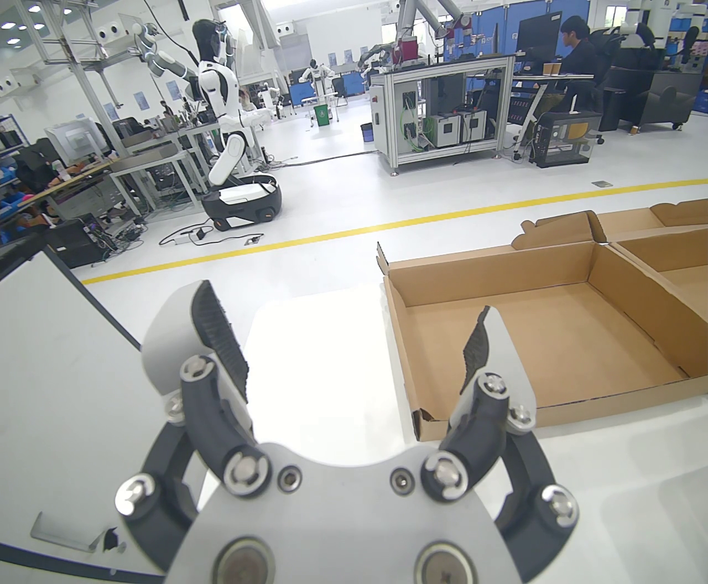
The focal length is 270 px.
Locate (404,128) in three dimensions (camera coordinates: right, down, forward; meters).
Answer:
(0.614, -1.746, 2.705)

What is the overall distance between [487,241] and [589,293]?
1.476 m

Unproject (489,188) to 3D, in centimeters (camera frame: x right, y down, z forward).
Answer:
(124.2, -92.9, 224.7)

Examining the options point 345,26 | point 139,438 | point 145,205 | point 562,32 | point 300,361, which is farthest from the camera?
point 345,26

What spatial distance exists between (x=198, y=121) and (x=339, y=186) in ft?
5.709

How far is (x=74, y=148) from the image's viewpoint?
275.7cm

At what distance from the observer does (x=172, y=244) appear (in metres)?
2.491

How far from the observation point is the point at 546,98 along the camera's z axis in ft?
7.875

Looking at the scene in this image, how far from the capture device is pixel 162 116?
3.788 meters

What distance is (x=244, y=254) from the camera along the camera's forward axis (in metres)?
2.099

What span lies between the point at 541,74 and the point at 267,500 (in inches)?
136.94

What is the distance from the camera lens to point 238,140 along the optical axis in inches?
86.73

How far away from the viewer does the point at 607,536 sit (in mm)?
181

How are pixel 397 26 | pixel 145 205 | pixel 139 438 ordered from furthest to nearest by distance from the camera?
1. pixel 145 205
2. pixel 397 26
3. pixel 139 438

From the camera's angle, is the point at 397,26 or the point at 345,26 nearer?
the point at 397,26

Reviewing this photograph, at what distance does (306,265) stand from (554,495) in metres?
1.836

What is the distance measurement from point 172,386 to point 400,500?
74mm

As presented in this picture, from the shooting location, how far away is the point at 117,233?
294.0 cm

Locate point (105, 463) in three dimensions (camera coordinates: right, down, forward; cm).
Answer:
(-41.1, 28.6, 41.8)

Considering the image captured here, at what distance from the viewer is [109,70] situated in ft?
10.953

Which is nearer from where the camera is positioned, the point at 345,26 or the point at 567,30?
the point at 567,30

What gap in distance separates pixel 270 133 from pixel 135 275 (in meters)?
4.808
